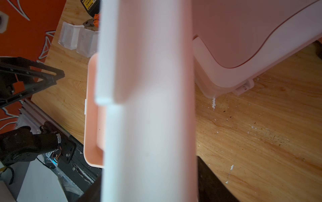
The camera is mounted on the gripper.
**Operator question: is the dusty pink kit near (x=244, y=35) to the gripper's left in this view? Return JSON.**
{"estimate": false}

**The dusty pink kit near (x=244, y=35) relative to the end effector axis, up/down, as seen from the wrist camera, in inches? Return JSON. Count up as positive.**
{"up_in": 3.6}

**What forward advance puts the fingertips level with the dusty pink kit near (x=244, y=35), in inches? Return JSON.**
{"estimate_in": 3.7}

